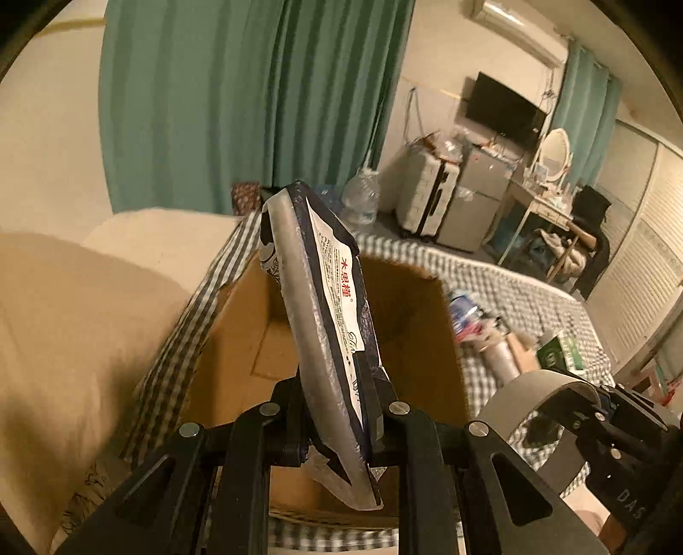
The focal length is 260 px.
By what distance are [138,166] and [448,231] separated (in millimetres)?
1875

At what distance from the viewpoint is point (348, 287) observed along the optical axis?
11.2 centimetres

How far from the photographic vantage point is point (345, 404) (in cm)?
7.0

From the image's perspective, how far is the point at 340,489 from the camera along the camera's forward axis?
0.071 meters

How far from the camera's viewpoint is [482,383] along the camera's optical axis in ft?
1.134

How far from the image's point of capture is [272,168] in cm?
193.3

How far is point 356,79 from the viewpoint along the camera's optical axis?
1.438 metres

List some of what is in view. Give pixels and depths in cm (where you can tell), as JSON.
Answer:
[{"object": "open cardboard box", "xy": [410, 342], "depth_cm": 31.2}, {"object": "beige cushion", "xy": [64, 325]}]

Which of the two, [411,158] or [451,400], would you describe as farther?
[411,158]

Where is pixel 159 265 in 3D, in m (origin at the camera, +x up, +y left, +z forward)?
(0.046, 0.302, 0.390)

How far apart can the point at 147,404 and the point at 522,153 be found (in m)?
2.586

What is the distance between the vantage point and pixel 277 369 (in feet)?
1.051

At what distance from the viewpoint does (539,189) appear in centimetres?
149.7

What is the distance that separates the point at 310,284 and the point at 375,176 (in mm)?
1617

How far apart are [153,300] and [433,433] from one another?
15.14 inches

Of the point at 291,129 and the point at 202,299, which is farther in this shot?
the point at 291,129

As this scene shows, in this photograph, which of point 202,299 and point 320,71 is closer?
point 202,299

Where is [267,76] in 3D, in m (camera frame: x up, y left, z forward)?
(1.540, 0.453, 1.374)
